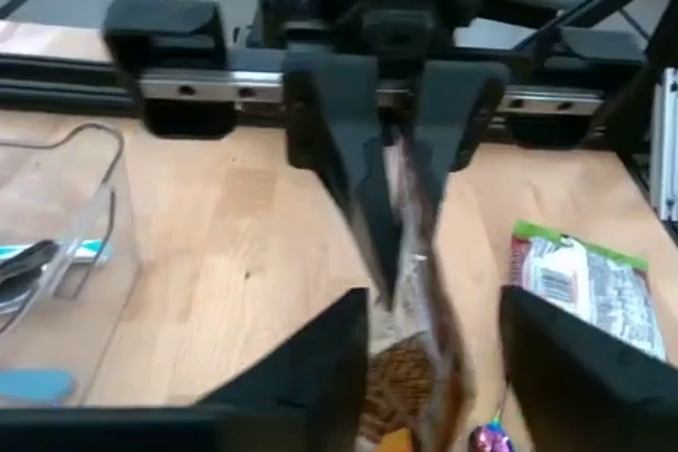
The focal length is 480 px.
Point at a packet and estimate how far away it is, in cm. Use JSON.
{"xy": [586, 279], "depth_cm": 34.9}
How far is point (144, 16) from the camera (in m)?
0.15
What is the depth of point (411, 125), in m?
0.16
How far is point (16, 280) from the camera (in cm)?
31.9
